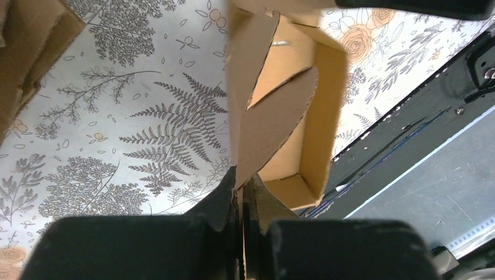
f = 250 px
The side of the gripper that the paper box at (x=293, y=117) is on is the right.
